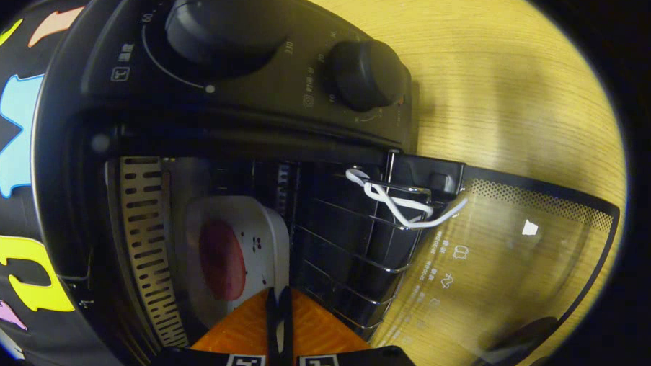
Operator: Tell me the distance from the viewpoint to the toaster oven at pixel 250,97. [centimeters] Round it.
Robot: Around 7 cm
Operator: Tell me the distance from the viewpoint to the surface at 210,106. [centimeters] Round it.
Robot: Around 6 cm
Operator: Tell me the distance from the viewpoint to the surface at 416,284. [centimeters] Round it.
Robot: Around 16 cm
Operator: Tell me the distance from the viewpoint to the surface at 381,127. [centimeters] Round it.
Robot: Around 12 cm
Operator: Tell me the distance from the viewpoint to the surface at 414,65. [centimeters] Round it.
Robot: Around 16 cm
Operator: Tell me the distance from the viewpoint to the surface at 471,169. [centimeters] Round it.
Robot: Around 10 cm
